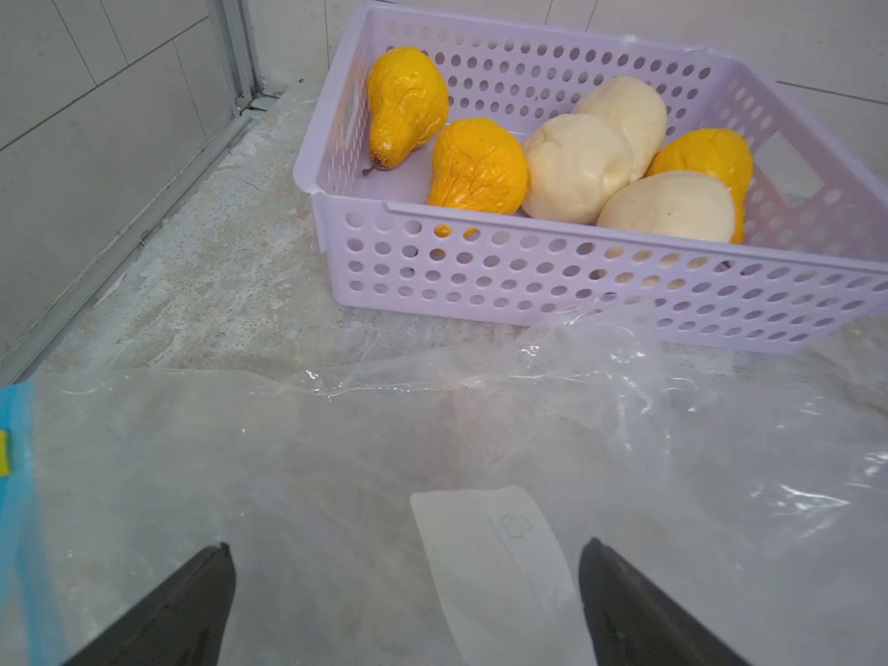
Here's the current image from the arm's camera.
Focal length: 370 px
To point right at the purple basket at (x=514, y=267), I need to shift 6cm right and 3cm up.
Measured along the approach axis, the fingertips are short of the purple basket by 14cm.
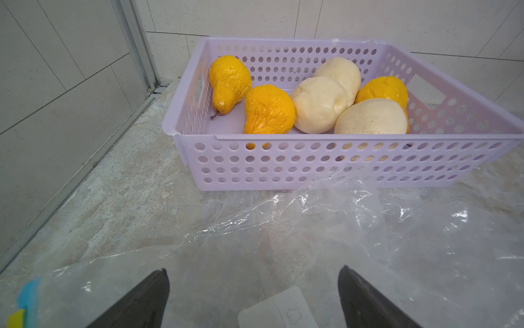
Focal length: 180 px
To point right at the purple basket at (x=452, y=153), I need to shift 20cm right and 2cm up.
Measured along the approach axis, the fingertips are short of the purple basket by 11cm.
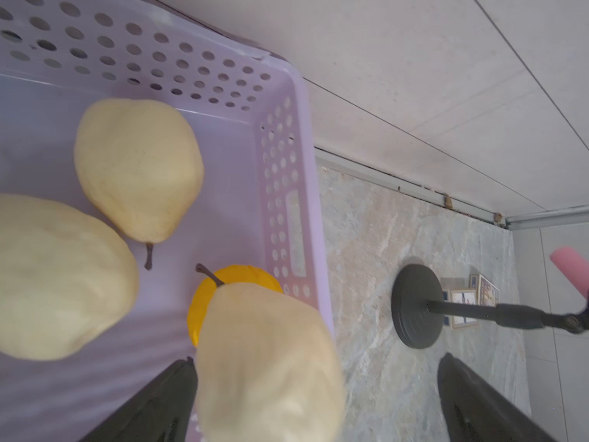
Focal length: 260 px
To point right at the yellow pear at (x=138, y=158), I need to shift 11cm left and 5cm up.
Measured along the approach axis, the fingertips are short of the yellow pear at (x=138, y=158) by 9cm.
